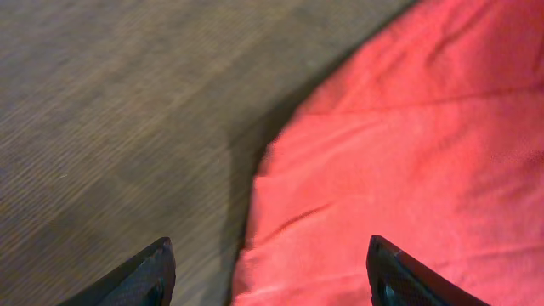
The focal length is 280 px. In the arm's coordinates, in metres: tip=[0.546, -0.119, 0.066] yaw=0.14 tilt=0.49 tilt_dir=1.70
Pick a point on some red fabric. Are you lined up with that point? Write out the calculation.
Red fabric: at (403, 161)
Where the gripper would land: (270, 213)
Offset right in the image ≈ 0.081 m
Offset up in the image ≈ 0.032 m
Image right, in the arm's axes = (cos(yaw), sin(yaw)) = (cos(0.14), sin(0.14)) = (0.990, 0.140)
Image up, in the arm's axes = (-sin(yaw), cos(yaw)) = (-0.140, 0.990)
Move = offset right × image right + offset up × image up = 0.081 × (0.990, 0.140) + 0.032 × (-0.140, 0.990) = (0.076, 0.043) m
Target = tip + move = (0.546, -0.119) + (0.076, 0.043) = (0.622, -0.076) m
Distance to move = √(0.076² + 0.043²) = 0.087 m
Lined up (within 0.02 m)? 0.087 ≥ 0.02, so no
